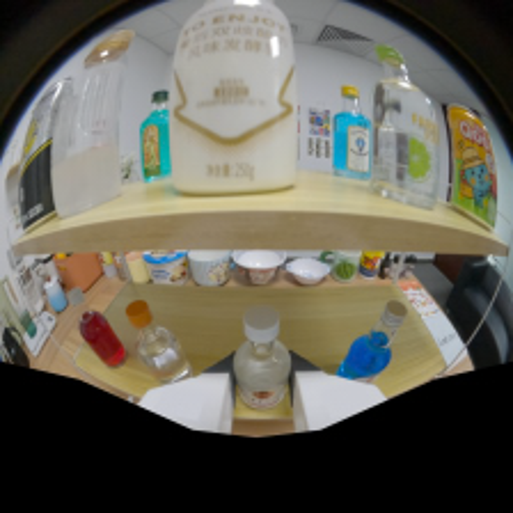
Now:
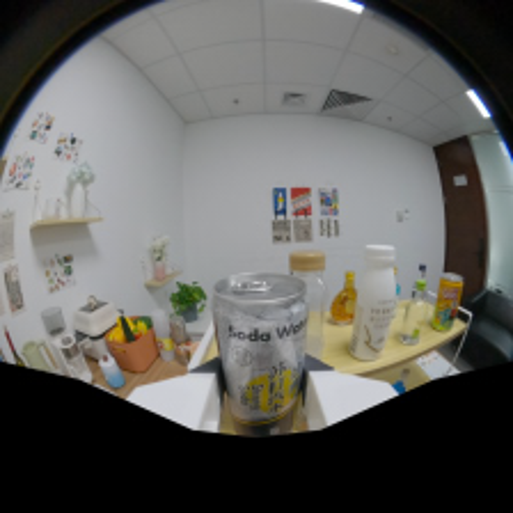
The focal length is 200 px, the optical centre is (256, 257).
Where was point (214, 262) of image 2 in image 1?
hidden
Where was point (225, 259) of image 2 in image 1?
hidden
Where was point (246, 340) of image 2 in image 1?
moved
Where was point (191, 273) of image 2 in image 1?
hidden
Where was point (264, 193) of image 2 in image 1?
hidden
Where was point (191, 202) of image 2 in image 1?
hidden
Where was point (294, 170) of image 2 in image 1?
hidden
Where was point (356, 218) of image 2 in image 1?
hidden
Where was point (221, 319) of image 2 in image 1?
moved
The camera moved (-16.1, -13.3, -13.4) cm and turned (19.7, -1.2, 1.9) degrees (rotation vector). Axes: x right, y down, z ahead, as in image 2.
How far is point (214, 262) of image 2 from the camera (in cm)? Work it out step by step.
Same point in image 1: hidden, so can't triangulate
Depth ≈ 207.5 cm
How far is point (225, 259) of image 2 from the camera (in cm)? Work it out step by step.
Same point in image 1: hidden, so can't triangulate
Depth ≈ 206.4 cm
